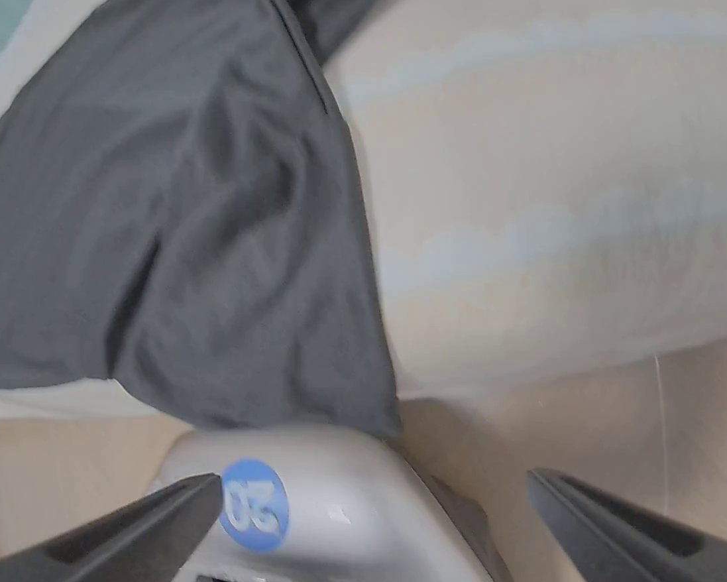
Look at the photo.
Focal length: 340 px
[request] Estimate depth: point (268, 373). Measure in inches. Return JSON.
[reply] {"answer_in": 5.5}
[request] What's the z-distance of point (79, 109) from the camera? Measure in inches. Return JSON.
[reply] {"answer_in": 8.8}
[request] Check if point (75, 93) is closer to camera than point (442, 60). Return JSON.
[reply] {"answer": false}
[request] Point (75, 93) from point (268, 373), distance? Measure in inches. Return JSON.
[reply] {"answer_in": 13.0}
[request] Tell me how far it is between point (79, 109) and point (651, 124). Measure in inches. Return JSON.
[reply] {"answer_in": 15.0}
